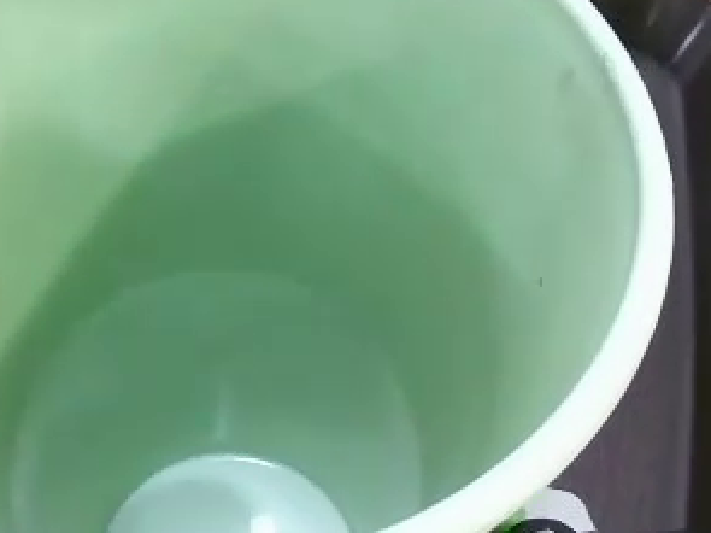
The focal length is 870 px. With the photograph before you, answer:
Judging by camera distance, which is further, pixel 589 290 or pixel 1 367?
pixel 1 367

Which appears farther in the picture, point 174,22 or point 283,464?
point 283,464

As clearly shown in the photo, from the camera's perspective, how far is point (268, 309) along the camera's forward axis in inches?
6.21

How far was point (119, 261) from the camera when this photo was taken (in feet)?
0.47

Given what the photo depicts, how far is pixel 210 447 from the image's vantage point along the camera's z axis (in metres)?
0.18

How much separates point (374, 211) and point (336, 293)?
0.068ft

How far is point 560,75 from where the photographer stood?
9.7 cm

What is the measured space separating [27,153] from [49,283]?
0.03 meters

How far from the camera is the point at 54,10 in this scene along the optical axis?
0.11 metres

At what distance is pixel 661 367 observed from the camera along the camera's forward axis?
9.83 inches

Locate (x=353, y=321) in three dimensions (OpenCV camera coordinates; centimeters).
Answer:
(0.0, 1.0, 15.2)

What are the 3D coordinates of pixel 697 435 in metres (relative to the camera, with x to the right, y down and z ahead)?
(0.098, 0.049, 0.235)

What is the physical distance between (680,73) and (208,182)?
0.807 ft

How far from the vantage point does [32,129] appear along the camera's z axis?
118 millimetres

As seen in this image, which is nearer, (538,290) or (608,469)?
(538,290)

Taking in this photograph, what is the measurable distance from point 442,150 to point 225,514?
3.71 inches

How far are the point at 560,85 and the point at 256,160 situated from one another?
2.15 inches

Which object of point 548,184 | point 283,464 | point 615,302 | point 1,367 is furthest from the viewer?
point 283,464

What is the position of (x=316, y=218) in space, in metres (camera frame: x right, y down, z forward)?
(-0.006, -0.008, 0.141)

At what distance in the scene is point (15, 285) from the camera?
0.13m

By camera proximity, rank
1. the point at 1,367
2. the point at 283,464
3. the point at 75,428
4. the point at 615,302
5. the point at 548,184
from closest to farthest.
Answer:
the point at 615,302, the point at 548,184, the point at 1,367, the point at 75,428, the point at 283,464

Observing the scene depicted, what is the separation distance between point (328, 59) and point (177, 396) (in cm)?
7.9

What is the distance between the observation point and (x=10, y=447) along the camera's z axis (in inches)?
5.31
